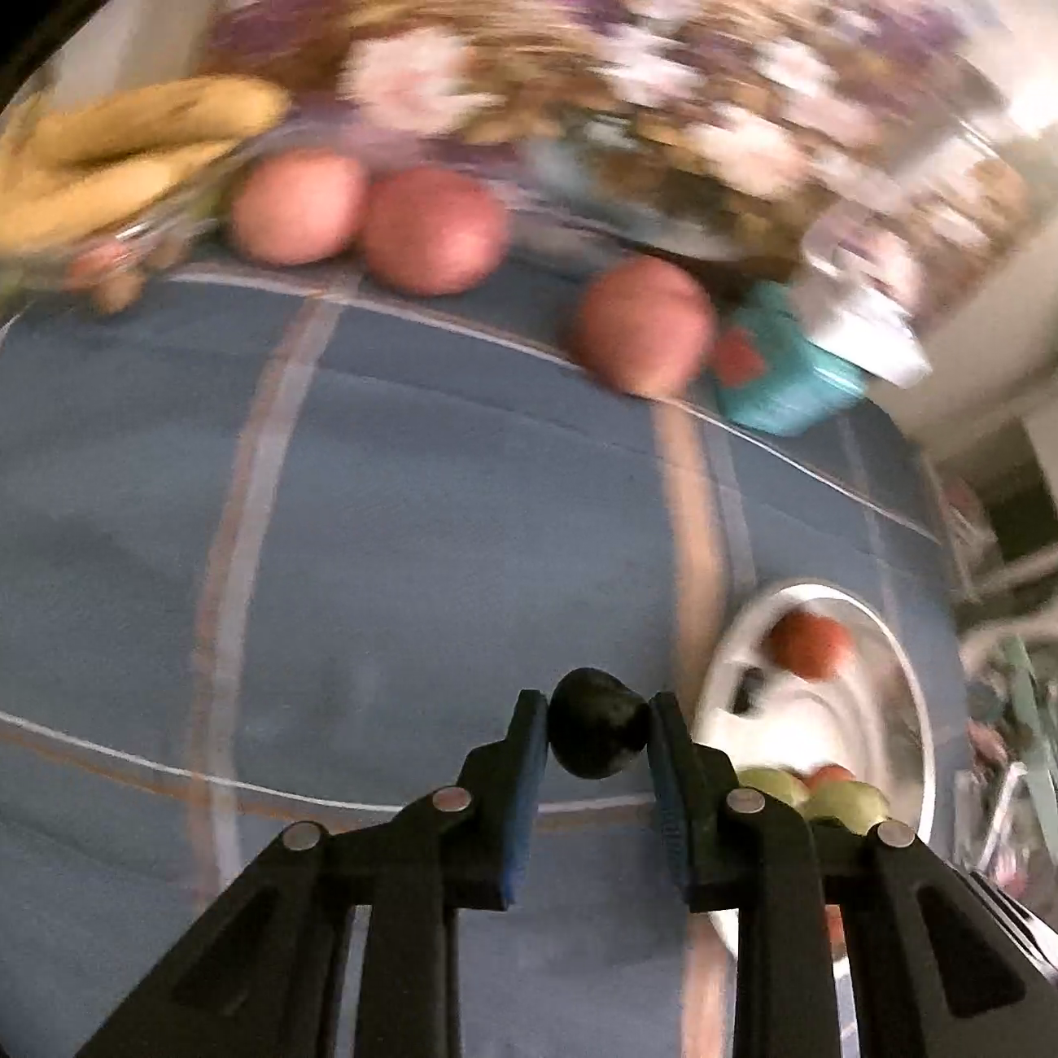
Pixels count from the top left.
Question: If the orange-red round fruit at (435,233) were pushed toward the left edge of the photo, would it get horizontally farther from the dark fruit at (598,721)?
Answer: yes

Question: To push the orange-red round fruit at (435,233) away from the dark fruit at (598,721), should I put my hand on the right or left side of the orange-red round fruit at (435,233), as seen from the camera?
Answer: right

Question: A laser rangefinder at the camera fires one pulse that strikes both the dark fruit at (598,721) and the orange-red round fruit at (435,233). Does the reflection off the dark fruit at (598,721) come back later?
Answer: no

